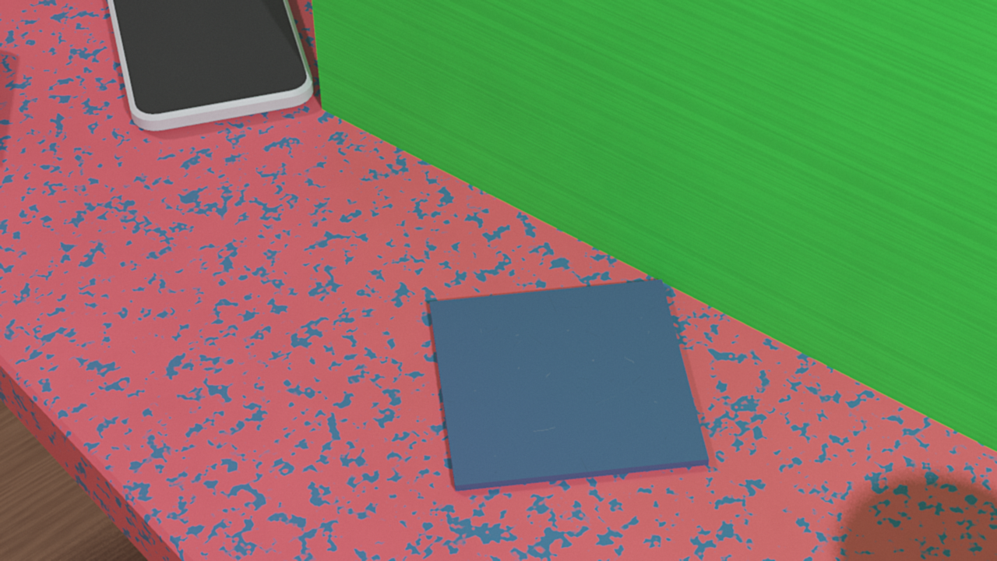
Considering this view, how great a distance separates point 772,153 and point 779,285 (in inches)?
2.18

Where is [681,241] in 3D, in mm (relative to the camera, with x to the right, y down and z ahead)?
(63, -14, 658)

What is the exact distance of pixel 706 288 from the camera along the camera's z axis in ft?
2.181

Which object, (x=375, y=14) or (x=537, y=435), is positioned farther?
(x=375, y=14)

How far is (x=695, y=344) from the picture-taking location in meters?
0.657

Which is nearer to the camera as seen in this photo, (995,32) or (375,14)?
(995,32)

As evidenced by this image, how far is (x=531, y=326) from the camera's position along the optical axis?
0.659 meters

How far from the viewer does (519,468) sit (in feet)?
2.016

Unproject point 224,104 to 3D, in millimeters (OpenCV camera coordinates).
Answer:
(-106, -68, 737)

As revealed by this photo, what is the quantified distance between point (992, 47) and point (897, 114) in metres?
0.043

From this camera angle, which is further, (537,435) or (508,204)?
(508,204)

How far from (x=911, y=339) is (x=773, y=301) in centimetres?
5.2

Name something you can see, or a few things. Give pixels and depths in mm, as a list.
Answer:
- tile (564, 386): 639 mm

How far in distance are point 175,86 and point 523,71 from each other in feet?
0.527

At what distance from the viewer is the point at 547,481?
2.015ft

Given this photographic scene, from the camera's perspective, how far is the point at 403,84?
2.310 ft

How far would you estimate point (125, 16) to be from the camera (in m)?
0.776

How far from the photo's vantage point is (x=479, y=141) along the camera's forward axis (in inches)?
27.40
